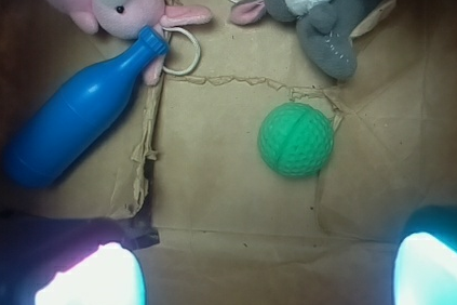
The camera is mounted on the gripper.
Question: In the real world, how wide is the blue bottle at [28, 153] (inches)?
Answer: roughly 1.2in

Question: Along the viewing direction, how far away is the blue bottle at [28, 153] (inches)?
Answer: roughly 7.0in

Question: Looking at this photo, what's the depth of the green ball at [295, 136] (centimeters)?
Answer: roughly 17.5cm

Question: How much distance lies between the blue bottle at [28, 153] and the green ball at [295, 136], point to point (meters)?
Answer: roughly 0.135m

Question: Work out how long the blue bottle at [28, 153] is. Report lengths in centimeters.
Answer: roughly 10.7cm

